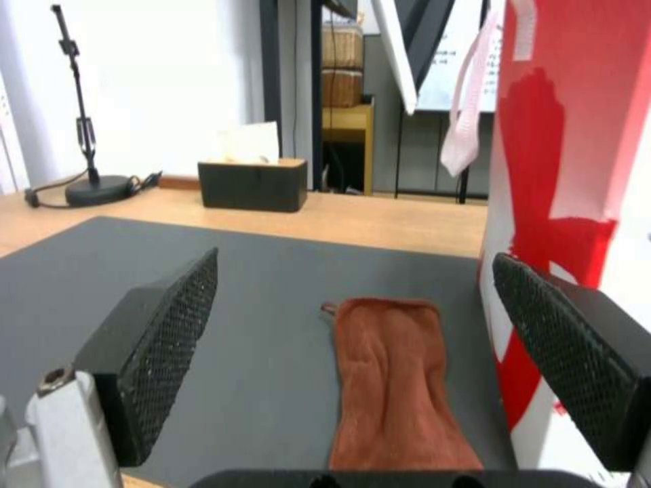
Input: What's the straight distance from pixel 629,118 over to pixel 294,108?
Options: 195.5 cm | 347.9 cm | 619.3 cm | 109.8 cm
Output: 109.8 cm
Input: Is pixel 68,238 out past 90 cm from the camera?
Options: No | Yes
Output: No
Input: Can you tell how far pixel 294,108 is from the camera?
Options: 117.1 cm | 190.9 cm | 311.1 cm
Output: 117.1 cm
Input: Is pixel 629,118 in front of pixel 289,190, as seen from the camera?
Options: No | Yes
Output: Yes
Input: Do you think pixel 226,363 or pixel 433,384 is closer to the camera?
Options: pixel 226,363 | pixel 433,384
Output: pixel 433,384
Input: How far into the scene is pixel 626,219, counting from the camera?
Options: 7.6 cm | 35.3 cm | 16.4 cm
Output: 16.4 cm
